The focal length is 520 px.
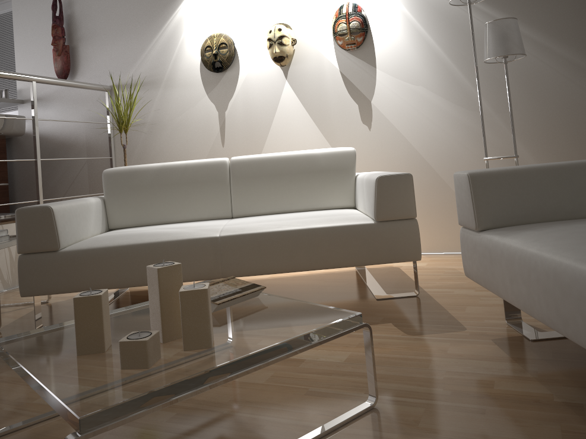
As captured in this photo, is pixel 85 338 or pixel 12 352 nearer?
pixel 85 338

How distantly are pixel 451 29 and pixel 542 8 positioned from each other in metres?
0.54

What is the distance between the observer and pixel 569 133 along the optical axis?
3040mm

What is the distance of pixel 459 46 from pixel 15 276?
3334 millimetres

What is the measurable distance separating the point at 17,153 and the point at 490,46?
440cm

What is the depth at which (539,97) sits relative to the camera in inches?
121

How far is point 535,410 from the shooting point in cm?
137

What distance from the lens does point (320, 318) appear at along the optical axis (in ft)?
4.64

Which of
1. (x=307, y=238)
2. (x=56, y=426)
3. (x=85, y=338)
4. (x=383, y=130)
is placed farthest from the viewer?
(x=383, y=130)

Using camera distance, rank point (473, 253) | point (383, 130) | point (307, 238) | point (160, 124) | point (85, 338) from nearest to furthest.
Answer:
1. point (85, 338)
2. point (473, 253)
3. point (307, 238)
4. point (383, 130)
5. point (160, 124)

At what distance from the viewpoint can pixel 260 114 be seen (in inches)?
152

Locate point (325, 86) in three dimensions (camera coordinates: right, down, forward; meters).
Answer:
(0.23, -0.94, 3.62)

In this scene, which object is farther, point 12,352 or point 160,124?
point 160,124

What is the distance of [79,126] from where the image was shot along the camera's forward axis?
4.61 meters

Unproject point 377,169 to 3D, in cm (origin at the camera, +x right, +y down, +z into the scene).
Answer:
(58, -34, 355)

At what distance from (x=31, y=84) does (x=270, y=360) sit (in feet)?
11.1

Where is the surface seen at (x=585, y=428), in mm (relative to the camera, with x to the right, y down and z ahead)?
(663, 467, 1269)

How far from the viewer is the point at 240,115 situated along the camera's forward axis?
393 cm

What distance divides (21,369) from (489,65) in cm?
296

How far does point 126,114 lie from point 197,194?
1.19 m

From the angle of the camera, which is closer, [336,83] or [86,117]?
[336,83]

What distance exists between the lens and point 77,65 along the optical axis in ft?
14.9

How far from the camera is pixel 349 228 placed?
2324 mm
